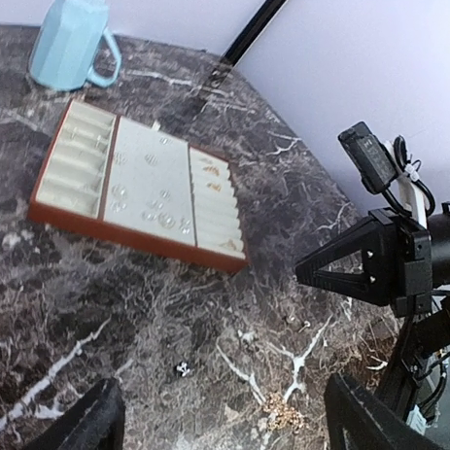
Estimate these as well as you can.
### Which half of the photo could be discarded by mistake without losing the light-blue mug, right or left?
right

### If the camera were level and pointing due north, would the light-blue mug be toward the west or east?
west

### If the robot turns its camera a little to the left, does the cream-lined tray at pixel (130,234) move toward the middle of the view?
yes

